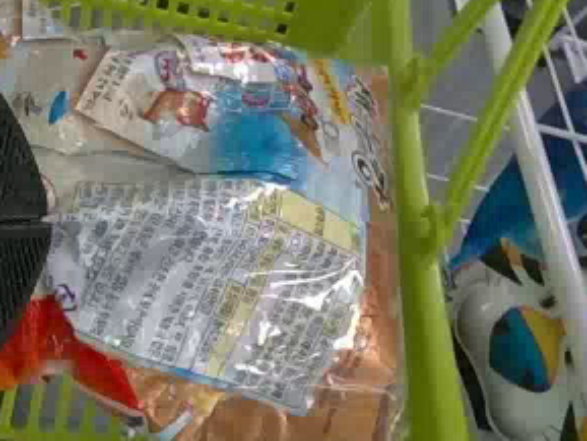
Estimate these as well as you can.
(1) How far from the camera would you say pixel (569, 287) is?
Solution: The depth is 0.297 metres.
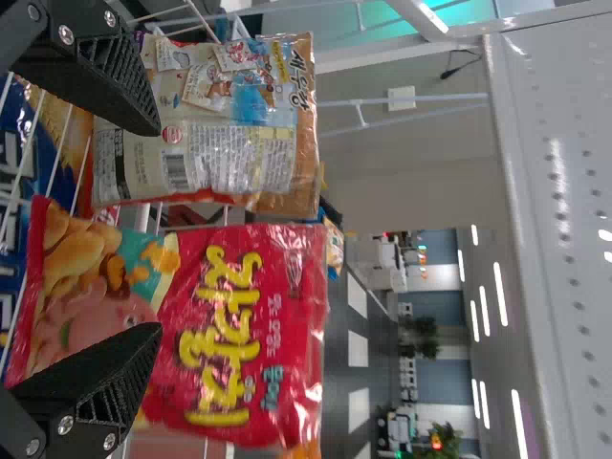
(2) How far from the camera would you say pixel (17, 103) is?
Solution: The depth is 0.309 metres.
